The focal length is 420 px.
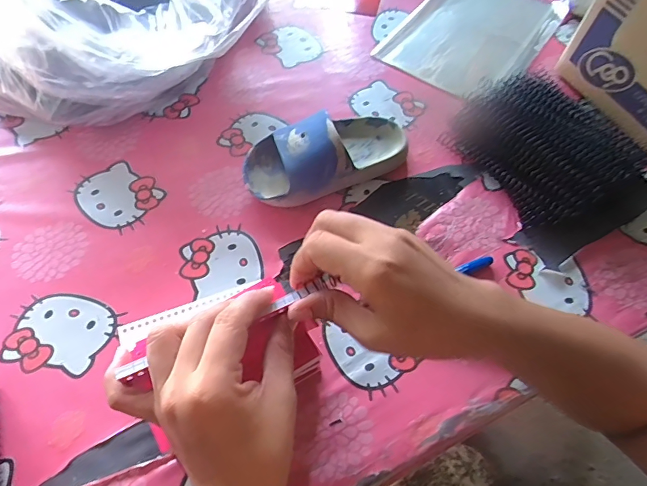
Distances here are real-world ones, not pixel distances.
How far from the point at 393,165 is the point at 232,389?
0.32 meters

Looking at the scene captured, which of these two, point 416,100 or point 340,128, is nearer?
point 340,128

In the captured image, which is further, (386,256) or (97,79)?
(97,79)

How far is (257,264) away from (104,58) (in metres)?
0.24

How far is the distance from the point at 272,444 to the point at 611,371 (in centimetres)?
22.2

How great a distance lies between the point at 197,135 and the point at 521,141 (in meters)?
0.35

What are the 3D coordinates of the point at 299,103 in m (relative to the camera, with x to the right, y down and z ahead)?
(-0.030, -0.169, 0.519)

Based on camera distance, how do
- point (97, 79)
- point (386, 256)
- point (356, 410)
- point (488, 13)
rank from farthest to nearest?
point (488, 13)
point (97, 79)
point (356, 410)
point (386, 256)

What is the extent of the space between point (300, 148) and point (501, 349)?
25.7 cm

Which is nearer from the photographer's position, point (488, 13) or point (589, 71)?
point (589, 71)

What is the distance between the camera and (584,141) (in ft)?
1.34

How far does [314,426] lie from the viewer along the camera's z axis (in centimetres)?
33.2

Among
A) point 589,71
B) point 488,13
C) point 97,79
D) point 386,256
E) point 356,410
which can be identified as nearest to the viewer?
point 386,256

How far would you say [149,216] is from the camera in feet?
1.39

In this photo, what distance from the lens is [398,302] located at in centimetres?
22.7

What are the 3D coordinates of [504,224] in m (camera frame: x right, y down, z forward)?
(0.183, -0.018, 0.431)

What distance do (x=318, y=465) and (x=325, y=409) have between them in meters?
0.04

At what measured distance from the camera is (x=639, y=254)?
41.9 centimetres

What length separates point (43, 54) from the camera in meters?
0.39

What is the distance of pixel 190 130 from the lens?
48.7 cm

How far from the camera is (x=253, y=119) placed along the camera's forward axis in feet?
1.63

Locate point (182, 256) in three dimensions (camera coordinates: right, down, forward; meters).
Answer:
(-0.135, 0.013, 0.403)

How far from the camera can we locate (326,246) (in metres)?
0.24
